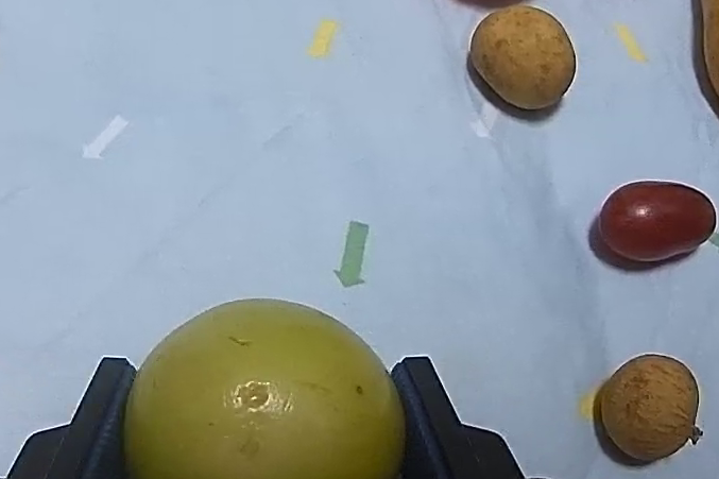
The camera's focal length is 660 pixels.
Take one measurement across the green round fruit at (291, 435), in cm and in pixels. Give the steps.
True span: about 4.2 cm
Edges: (125, 435), (404, 435)
Span in pixels = 404 - 125 = 279 px
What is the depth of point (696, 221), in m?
0.133
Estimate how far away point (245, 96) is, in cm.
16.3
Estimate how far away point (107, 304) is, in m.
0.138
